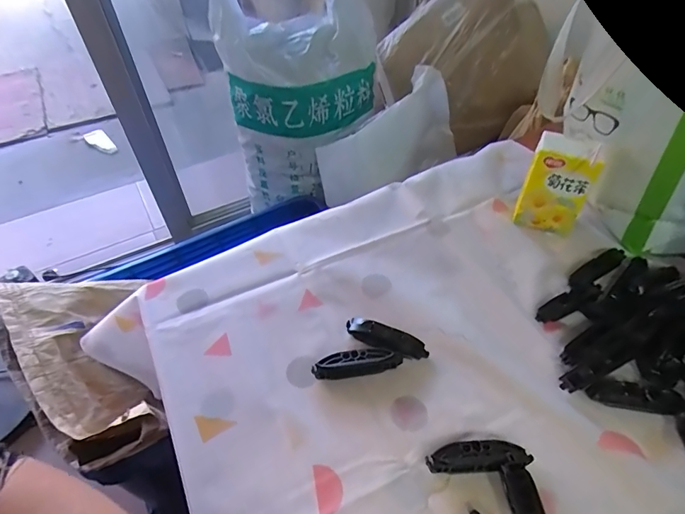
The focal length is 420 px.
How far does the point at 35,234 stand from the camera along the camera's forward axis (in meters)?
1.300

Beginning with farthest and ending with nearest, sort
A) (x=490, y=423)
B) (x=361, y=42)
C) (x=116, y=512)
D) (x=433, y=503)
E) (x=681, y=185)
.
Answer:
(x=361, y=42)
(x=681, y=185)
(x=490, y=423)
(x=433, y=503)
(x=116, y=512)

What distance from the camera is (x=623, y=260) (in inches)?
18.57

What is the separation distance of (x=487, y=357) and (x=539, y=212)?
0.201 m

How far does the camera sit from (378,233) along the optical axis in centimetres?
50.5

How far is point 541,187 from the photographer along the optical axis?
47.4cm

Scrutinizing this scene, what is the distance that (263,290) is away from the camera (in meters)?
0.458

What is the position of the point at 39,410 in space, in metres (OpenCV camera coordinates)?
(-0.425, 0.215, 0.593)

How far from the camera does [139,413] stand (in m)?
0.590

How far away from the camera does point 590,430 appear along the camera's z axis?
355 millimetres

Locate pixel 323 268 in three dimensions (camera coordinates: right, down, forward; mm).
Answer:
(-22, 13, 477)

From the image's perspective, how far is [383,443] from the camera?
354mm

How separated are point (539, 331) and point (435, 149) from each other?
2.087 feet

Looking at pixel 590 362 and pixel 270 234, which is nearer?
pixel 590 362

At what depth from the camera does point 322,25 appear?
907 millimetres

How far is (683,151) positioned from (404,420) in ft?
1.227

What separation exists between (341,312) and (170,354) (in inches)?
6.77

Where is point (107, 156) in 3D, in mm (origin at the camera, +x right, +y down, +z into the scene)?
(-923, -396, 1654)

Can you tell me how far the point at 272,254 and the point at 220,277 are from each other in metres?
0.063

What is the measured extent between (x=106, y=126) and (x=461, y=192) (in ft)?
5.805

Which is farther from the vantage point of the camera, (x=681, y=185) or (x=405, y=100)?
(x=405, y=100)

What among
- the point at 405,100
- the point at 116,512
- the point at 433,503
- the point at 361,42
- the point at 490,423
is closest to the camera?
the point at 116,512

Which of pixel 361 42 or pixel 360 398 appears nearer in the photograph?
pixel 360 398
